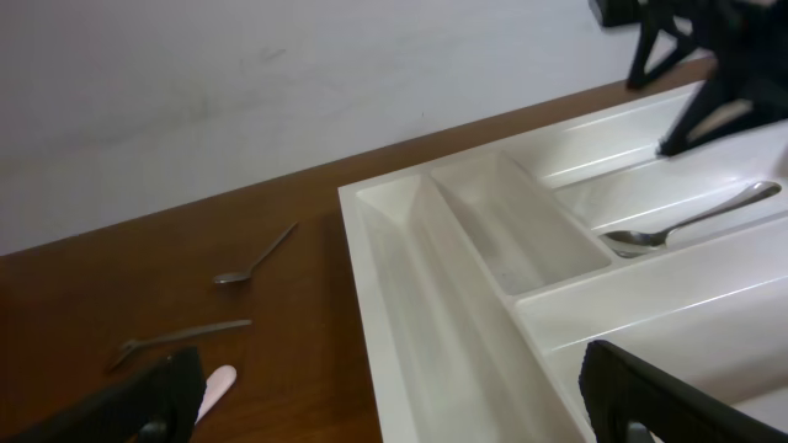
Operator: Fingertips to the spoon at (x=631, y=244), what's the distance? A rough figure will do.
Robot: 320 mm
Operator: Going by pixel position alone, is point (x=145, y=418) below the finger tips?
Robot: yes
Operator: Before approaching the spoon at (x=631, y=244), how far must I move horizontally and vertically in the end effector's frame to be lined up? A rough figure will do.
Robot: 202 mm right and 95 mm down
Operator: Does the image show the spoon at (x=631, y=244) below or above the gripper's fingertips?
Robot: above
